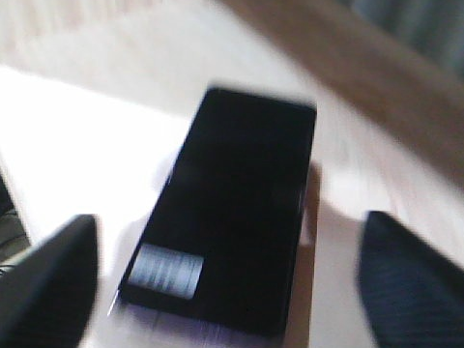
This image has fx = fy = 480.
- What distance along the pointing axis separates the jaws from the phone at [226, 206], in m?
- Roughly 0.121 metres ahead of the tips.
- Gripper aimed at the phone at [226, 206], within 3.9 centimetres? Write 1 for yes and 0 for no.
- 0
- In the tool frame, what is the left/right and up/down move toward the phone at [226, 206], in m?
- Move 0.001 metres to the left and 0.058 metres down.
